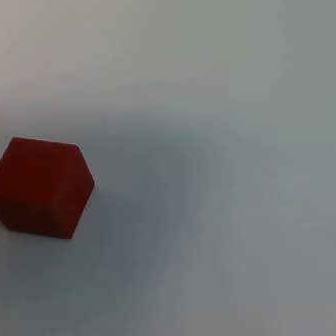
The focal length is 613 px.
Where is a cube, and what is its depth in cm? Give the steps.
Position in the image: (38, 187)
Opposite edges: (31, 234), (45, 140)
Size in pixels = sqrt((45 - 31)**2 + (234 - 140)**2) = 95 px
Real size ~ 6.5 cm
Distance = focal length * real size / size in pixels = 613 * 6.5 / 95 = 41.9 cm
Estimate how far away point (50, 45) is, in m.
0.561
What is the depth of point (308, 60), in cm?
52.1
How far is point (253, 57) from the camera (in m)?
0.530
